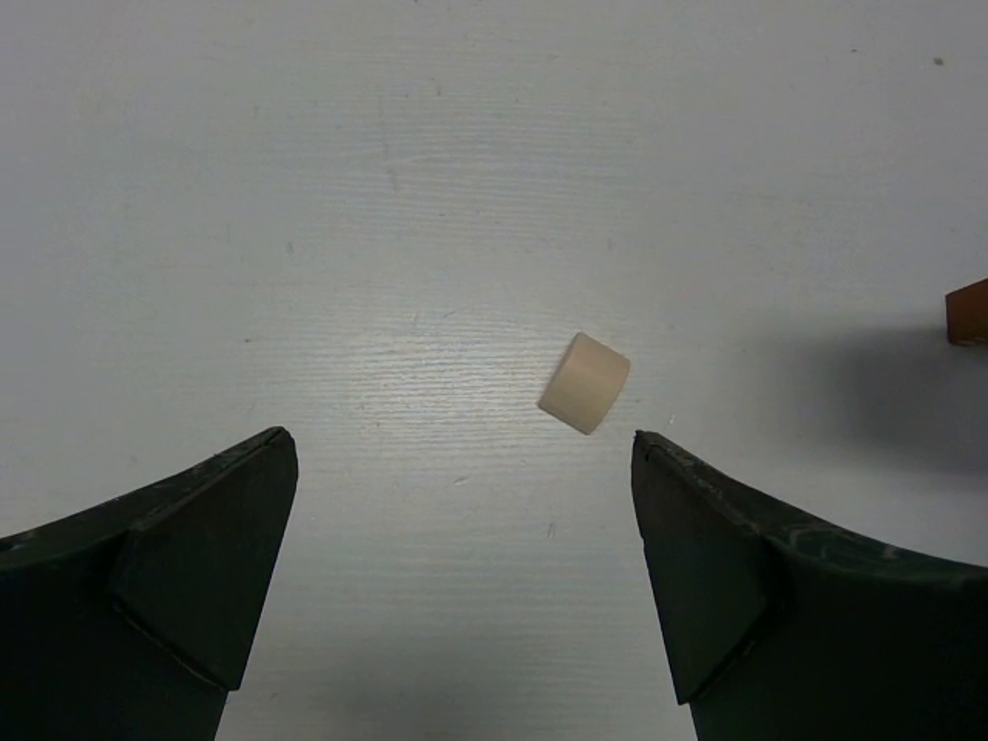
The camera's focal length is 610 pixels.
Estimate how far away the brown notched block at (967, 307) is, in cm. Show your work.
Actual size ≈ 3.1 cm
Opposite edges: (967, 287), (967, 345)
Size in the image = 345 - 287 = 58 px
Depth = focal length · actual size / size in the image = 610 · 3.1 / 58 = 32.6 cm
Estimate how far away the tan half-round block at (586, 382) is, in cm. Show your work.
Actual size ≈ 4.1 cm
Opposite edges: (564, 422), (606, 348)
Size in the image = √((606 - 564)² + (422 - 348)²) = 85 px
Depth = focal length · actual size / size in the image = 610 · 4.1 / 85 = 29.4 cm
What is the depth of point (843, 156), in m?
0.35
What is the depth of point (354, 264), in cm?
30.8
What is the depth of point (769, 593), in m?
0.08
